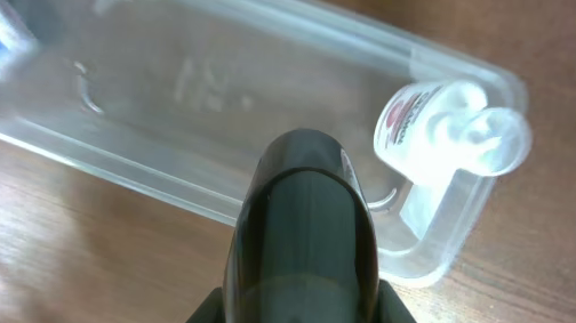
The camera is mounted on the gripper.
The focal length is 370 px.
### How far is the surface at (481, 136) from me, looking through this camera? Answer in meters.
0.173 meters

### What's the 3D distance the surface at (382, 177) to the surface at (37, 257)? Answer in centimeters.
32.7 centimeters

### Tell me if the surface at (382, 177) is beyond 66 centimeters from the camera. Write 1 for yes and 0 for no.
0

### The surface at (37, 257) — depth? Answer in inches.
13.4 inches

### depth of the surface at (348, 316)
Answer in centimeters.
6.9 centimeters

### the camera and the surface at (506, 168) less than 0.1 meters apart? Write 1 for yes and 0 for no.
0

